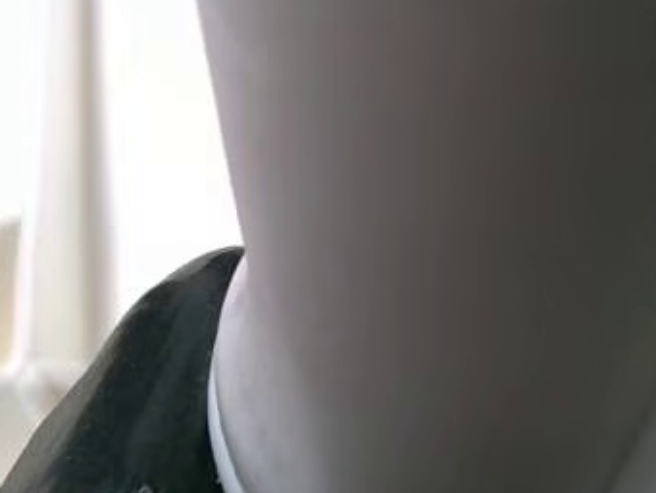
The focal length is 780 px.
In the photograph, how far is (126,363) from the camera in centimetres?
6.5

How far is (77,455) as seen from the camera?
59mm

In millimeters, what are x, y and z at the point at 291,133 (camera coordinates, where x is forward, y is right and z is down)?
(55, -3, -8)

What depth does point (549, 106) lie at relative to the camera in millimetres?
46

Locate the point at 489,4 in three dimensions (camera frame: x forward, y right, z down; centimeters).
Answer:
(4.3, 0.9, -1.4)

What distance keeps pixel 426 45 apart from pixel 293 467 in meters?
0.03

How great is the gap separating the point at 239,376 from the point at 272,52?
2.5 centimetres

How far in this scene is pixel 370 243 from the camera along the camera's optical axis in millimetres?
56

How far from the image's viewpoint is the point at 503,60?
0.04 meters

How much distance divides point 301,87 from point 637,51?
0.072 feet

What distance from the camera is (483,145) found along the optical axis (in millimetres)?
48

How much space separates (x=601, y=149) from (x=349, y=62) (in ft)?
0.06

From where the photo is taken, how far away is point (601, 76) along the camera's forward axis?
0.04 metres

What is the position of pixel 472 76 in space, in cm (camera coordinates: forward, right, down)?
(4.6, 0.9, -1.0)

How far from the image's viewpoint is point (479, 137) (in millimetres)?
48

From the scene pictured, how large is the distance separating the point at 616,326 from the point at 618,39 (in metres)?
0.02

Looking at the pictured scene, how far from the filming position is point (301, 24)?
0.05 metres
